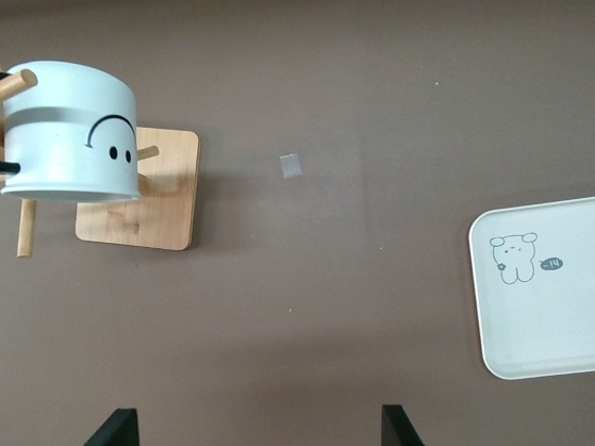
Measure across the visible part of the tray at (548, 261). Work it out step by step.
Physical size ≈ 22.0 cm
Edge pixels: (545, 203), (563, 373)
Size in pixels = √((563 - 545)² + (373 - 203)²) = 171 px
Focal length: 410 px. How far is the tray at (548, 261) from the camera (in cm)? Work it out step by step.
Depth = focal length · physical size / size in pixels = 410 · 22.0 / 171 = 52.7 cm
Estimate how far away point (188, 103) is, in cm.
55.8
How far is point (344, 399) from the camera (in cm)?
55.2
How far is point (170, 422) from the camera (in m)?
0.570
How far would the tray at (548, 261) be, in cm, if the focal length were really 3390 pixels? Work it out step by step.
Depth = focal length · physical size / size in pixels = 3390 · 22.0 / 171 = 436.1 cm
